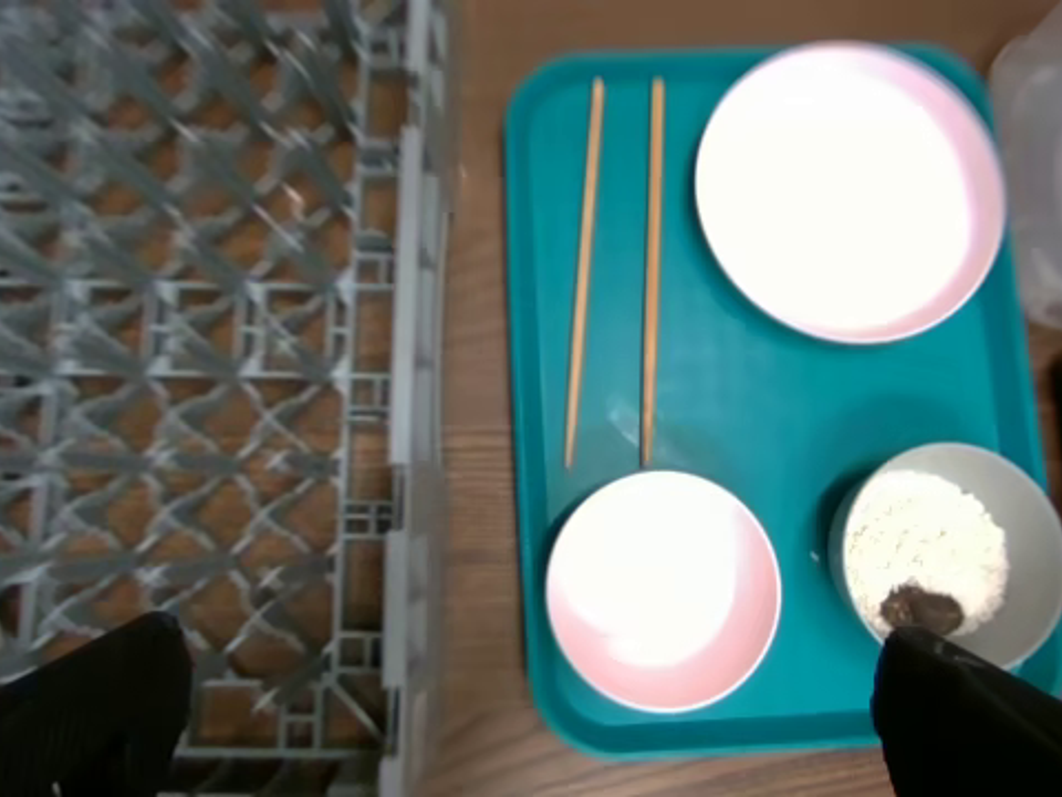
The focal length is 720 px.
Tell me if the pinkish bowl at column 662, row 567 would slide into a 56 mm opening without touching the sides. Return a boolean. false
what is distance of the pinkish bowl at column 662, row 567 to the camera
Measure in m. Approximately 0.404 m.
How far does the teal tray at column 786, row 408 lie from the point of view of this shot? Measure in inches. The camera is 16.7 in from the teal tray at column 786, row 408.
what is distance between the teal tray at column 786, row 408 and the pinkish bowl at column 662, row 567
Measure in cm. About 12.0 cm.
